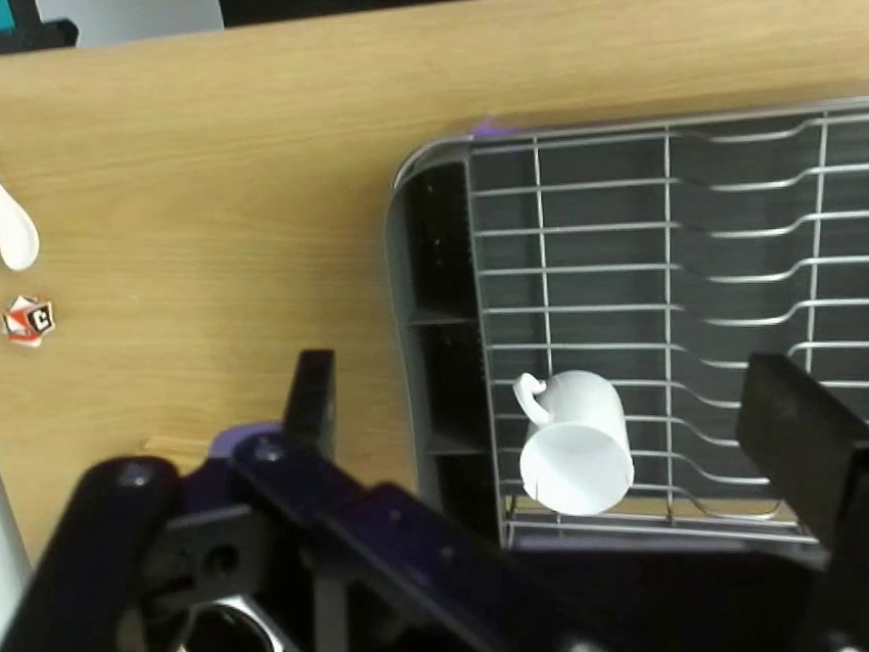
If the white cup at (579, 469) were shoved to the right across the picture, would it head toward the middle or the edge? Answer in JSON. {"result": "the edge"}
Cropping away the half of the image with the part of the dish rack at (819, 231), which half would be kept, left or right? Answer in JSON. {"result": "left"}
